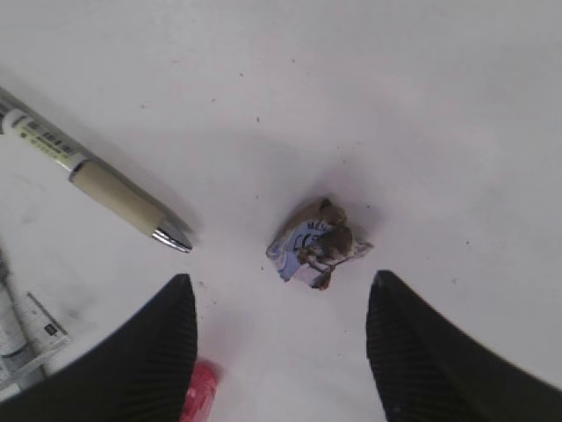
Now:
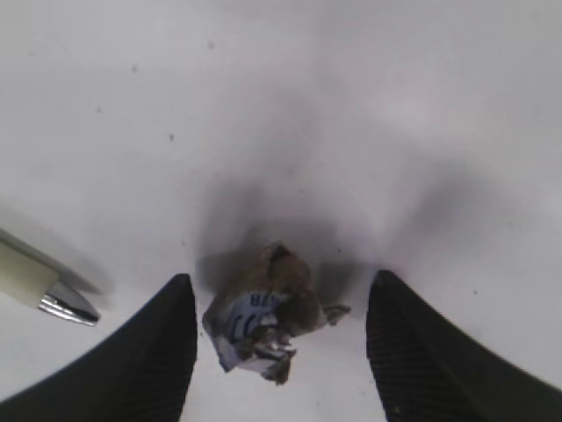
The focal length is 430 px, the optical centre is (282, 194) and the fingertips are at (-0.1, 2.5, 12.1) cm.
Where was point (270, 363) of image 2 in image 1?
[317, 274]
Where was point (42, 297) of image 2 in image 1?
[155, 229]
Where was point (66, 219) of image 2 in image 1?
[177, 174]
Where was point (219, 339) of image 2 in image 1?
[282, 256]
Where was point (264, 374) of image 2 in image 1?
[311, 285]
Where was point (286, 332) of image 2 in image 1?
[329, 255]
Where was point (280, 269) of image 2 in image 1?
[327, 210]
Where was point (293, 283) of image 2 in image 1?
[336, 220]
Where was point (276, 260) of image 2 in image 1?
[324, 207]
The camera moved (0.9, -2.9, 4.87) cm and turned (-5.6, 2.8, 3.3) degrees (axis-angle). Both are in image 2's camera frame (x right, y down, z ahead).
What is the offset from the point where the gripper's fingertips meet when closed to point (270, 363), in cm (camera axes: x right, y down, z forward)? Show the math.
Same point in image 1: (317, 274)
Lens distortion: small
Without the rotation = (317, 274) rotated by (5.6, -2.8, -3.3) degrees = (299, 230)
Disparity in y = 230 - 363 = -133 px
Pixels from centre = 230 - 194 = 36 px
Depth = (focal length * move down - pixels from centre * move ahead) / disparity = (430 * (-2.9) - 36 * 4.87) / (-133) = (-1247 - 175.32) / (-133) = -1422.32 / (-133) = 10.7 cm
Right of the camera = (x - centre x) * depth / focal length = (270 - 282) * 10.7 / 430 = -0.3 cm
Down from the camera = (y - centre y) * depth / focal length = (363 - 194) * 10.7 / 430 = 4.2 cm
Offset = (right, down, depth) - fingertips = (-0.3, 4.2, 10.7) - (-0.1, 2.5, 12.1) = (-0.2, 1.7, -1.4) cm
Would the fingertips close on that exact spot? yes
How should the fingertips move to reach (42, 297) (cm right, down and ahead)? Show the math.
Same point in image 1: (155, 229)
Lens distortion: small
Without the rotation = (155, 229) rotated by (5.6, -2.8, -3.3) degrees = (133, 195)
Disparity in y = 195 - 297 = -102 px
Pixels from centre = 195 - 194 = 1 px
Depth = (focal length * move down - pixels from centre * move ahead) / disparity = (430 * (-2.9) - 1 * 4.87) / (-102) = (-1247 - 4.87) / (-102) = -1251.87 / (-102) = 12.3 cm
Right of the camera = (x - centre x) * depth / focal length = (42 - 282) * 12.3 / 430 = -6.9 cm
Down from the camera = (y - centre y) * depth / focal length = (297 - 194) * 12.3 / 430 = 2.9 cm
Offset = (right, down, depth) - fingertips = (-6.9, 2.9, 12.3) - (-0.1, 2.5, 12.1) = (-6.8, 0.4, 0.2) cm
Would the fingertips close on that exact spot? no
